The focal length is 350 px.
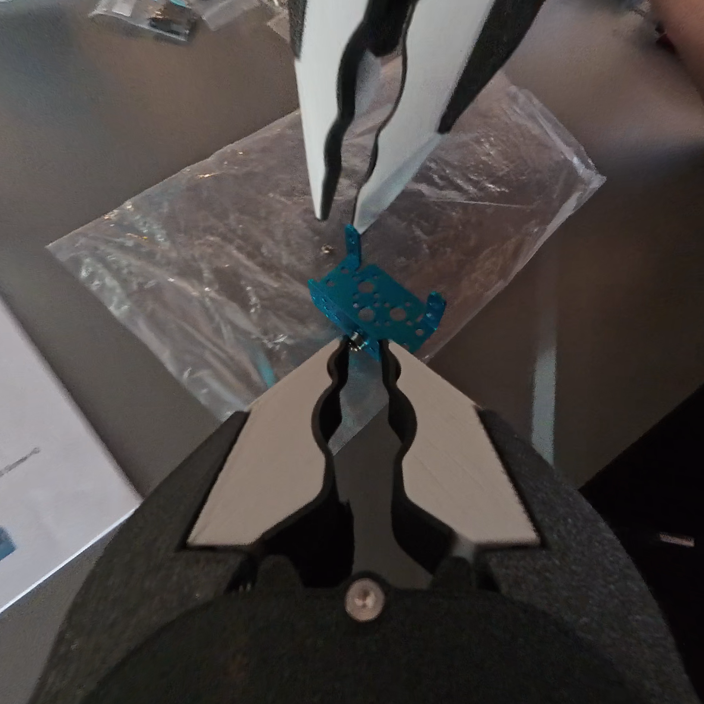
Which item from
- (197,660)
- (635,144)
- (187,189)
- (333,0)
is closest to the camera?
(197,660)

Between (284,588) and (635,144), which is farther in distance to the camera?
(635,144)

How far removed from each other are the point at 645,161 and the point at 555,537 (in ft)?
1.069

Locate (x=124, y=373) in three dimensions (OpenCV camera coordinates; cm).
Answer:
(-10.4, 1.1, 16.6)

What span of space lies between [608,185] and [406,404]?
0.858 ft

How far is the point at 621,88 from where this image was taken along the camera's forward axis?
29.1 centimetres

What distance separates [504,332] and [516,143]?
0.151 meters

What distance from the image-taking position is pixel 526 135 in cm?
25.6

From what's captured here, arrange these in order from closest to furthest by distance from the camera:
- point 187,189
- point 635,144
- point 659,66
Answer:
1. point 187,189
2. point 635,144
3. point 659,66

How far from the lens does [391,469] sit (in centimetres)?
16.1

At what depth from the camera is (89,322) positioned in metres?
0.173

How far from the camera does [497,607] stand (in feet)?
0.154

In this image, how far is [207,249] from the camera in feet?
0.639

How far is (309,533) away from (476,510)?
0.033m

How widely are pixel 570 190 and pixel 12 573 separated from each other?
0.358 metres

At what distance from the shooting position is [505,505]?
6.6 centimetres

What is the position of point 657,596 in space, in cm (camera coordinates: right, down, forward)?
(14.2, 11.4, 14.6)

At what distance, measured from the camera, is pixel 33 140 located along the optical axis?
208mm

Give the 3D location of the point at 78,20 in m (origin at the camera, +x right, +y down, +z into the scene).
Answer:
(-0.172, -0.208, 0.246)

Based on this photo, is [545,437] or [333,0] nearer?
[333,0]

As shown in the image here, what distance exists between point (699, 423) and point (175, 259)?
30.0 centimetres

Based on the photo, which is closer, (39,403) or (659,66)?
(39,403)

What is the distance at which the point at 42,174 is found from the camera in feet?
0.659
